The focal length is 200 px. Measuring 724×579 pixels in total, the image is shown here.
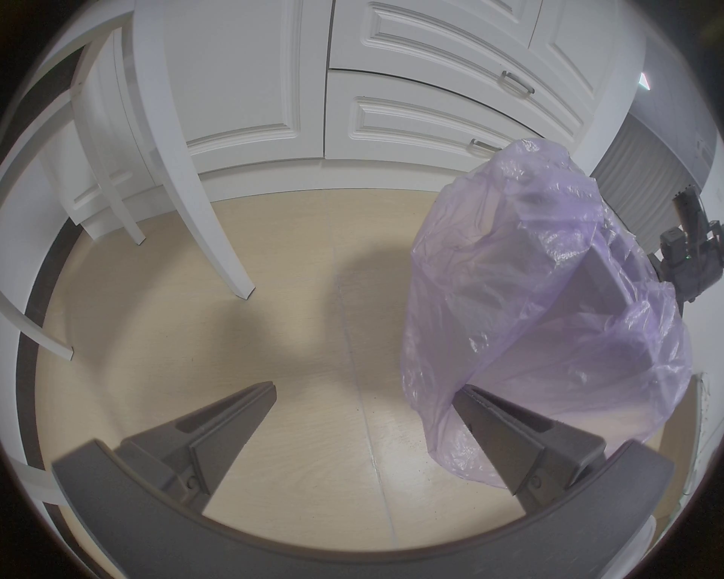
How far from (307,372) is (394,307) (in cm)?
16.0

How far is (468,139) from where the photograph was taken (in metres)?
0.363

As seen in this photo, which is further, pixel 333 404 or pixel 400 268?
pixel 400 268

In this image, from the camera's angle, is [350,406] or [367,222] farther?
[367,222]

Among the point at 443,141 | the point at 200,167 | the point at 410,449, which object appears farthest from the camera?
the point at 443,141

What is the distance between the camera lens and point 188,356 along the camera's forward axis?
0.708ft

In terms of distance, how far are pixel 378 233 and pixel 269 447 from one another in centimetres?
39.4

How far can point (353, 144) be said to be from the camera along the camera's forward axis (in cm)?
35.3

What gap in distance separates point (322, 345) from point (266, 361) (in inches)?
3.11

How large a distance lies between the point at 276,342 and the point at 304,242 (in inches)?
7.39

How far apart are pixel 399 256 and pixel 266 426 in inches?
13.43

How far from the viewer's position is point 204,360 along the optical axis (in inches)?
8.62

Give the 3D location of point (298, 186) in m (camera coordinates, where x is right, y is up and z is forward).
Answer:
(-0.151, 0.249, 0.422)

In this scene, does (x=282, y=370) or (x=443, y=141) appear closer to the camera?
(x=282, y=370)

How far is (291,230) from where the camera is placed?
0.362 m

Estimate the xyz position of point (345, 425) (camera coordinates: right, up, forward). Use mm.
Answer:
(-20, -164, 209)

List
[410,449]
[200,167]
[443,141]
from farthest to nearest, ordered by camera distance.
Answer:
[443,141] > [200,167] > [410,449]

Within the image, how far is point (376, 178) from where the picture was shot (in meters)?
0.445

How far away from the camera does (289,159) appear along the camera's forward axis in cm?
35.1

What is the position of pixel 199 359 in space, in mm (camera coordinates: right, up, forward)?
(-230, -97, 218)

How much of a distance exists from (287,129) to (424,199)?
1.208ft

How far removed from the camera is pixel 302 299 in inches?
11.39

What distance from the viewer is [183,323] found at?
0.238m
